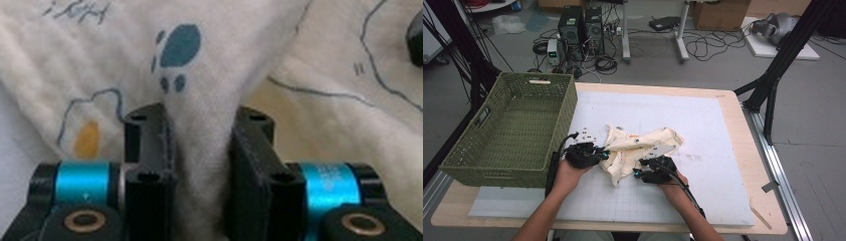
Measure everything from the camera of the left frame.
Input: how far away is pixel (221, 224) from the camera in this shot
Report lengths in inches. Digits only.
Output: 3.8
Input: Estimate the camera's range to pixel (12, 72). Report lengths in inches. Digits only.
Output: 5.8
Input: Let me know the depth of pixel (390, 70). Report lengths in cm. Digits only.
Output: 19.2
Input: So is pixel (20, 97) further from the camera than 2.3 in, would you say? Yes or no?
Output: yes
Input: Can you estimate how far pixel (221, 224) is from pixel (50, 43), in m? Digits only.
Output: 0.093
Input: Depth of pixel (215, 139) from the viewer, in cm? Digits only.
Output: 9.7
